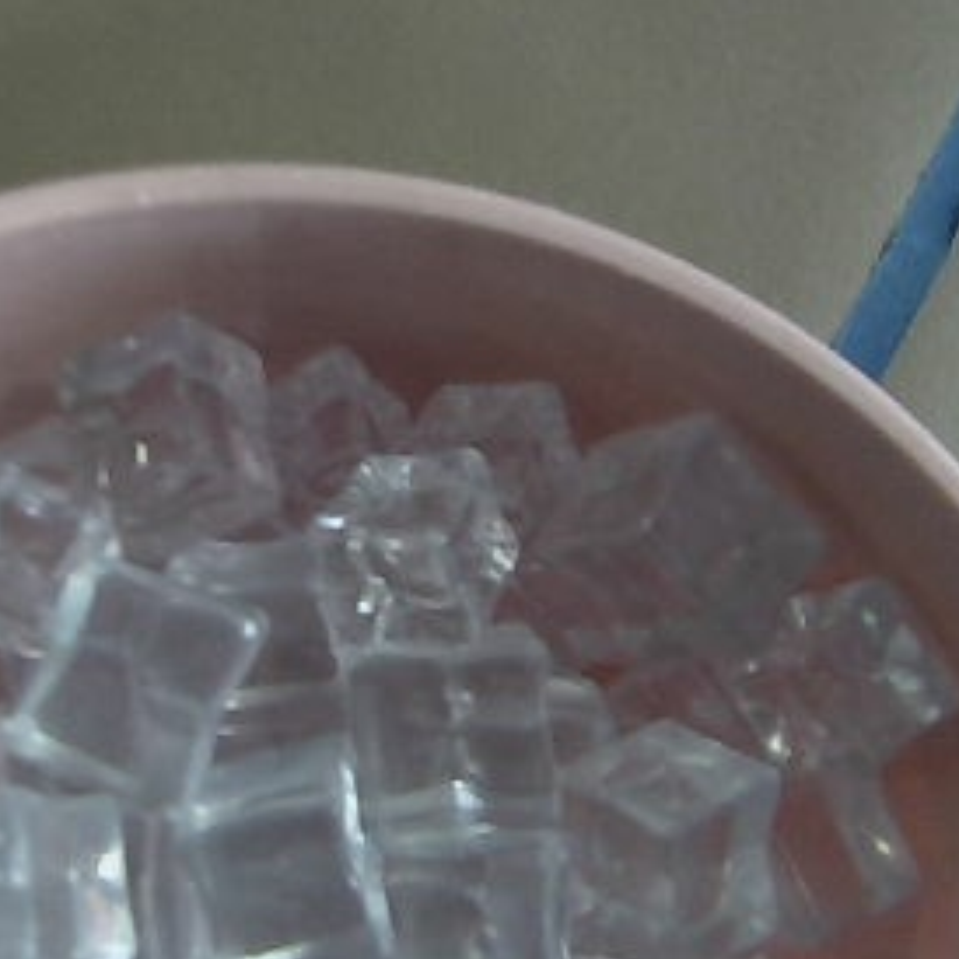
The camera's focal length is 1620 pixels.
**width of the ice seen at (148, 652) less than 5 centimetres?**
yes

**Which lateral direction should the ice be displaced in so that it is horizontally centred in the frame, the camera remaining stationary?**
right

